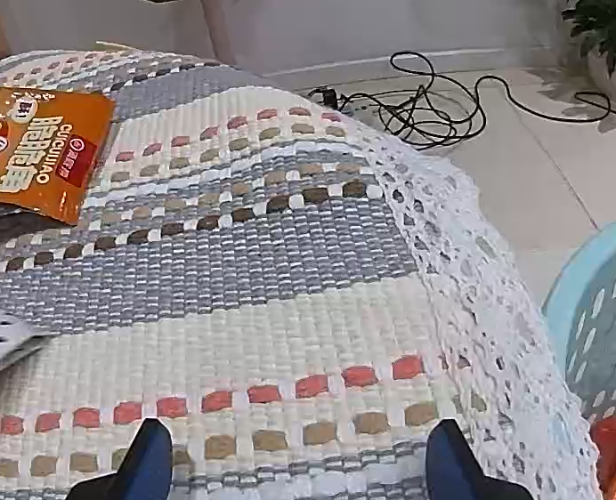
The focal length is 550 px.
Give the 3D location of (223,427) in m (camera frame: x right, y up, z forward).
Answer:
(-0.021, -0.045, 0.133)

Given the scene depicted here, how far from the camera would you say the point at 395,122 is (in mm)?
1521

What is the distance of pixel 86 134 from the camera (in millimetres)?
221

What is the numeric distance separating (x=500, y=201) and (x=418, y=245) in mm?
1174

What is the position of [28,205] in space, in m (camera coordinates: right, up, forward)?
(-0.105, 0.019, 0.188)

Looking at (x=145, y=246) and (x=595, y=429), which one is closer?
(x=145, y=246)

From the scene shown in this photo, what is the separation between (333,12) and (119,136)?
5.012ft

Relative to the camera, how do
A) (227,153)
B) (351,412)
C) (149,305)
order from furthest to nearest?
1. (227,153)
2. (149,305)
3. (351,412)

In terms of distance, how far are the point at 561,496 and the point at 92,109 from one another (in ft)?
0.77

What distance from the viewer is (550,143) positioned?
1394 millimetres

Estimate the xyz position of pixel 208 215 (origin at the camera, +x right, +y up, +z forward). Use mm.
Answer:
(-34, 12, 187)

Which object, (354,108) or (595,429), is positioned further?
(354,108)

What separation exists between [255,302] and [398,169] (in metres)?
0.07

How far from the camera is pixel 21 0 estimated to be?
1429mm

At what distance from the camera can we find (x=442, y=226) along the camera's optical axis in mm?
172

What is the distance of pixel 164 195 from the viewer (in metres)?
0.20

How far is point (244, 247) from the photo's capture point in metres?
0.17

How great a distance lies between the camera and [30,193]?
0.19 metres

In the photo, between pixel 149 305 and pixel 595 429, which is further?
pixel 595 429

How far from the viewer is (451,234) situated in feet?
0.56

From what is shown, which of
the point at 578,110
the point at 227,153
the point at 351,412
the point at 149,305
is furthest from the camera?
the point at 578,110

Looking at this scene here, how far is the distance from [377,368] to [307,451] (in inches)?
1.14

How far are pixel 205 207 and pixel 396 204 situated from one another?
6.6 centimetres
